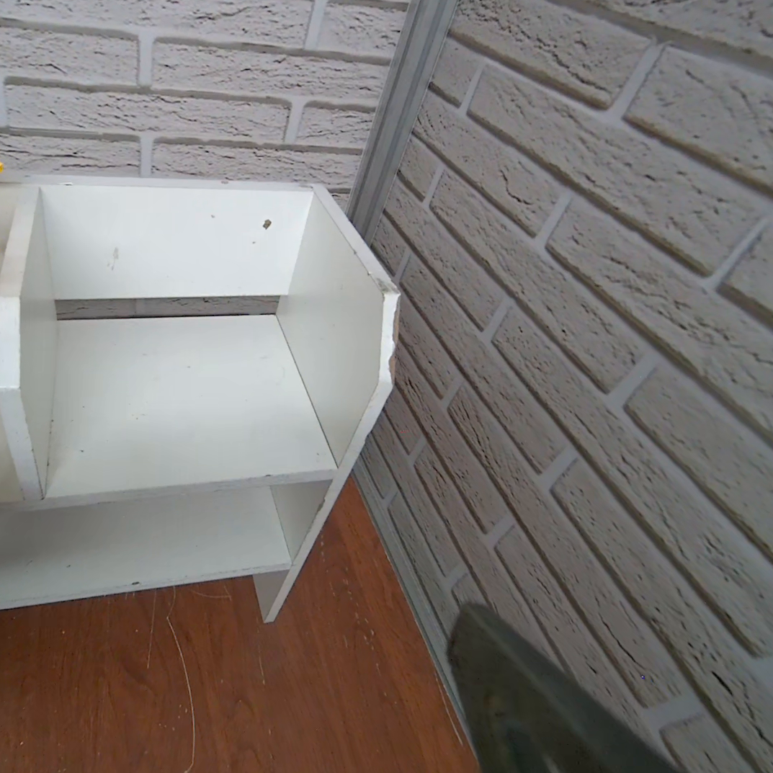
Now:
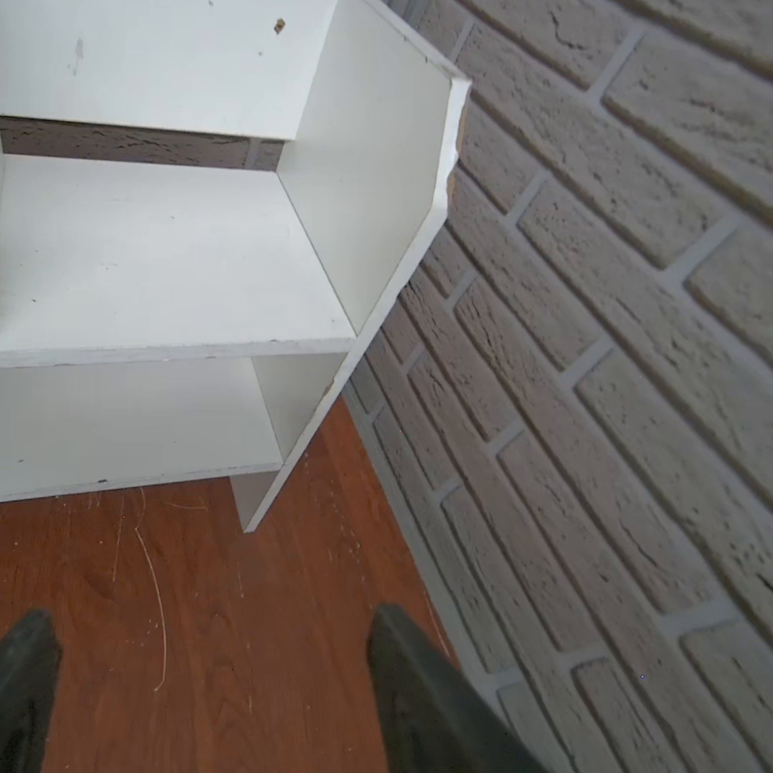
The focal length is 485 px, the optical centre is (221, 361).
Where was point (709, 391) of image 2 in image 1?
[654, 502]
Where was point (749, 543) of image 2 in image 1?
[702, 642]
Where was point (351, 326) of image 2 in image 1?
[333, 459]
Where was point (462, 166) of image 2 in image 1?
[444, 285]
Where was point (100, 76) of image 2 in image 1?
[132, 269]
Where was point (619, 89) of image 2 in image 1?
[558, 241]
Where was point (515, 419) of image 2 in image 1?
[506, 514]
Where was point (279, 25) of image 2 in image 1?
[266, 223]
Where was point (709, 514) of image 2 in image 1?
[669, 613]
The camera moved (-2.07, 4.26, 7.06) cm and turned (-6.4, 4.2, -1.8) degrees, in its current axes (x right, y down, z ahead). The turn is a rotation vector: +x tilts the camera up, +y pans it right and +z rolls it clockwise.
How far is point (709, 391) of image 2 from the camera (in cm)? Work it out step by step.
Same point in image 1: (654, 502)
Lens distortion: small, but non-square pixels can throw off triangulation
Depth ≈ 28.0 cm
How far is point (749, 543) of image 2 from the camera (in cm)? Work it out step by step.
Same point in image 1: (702, 642)
Lens distortion: small, but non-square pixels can throw off triangulation
Depth ≈ 26.7 cm
